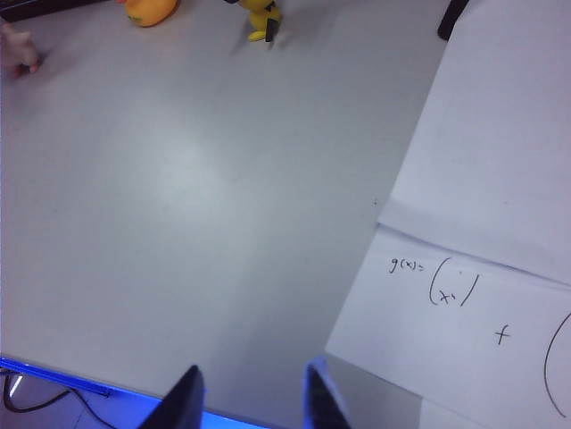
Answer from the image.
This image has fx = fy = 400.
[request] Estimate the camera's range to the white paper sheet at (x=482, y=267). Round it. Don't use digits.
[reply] Seven inches.
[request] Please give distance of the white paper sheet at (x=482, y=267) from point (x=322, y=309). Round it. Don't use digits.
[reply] Three inches.
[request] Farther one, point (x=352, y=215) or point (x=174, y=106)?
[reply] Point (x=174, y=106).
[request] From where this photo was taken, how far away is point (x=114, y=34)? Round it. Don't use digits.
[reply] Fourteen inches.
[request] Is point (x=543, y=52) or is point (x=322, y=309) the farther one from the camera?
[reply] Point (x=543, y=52).
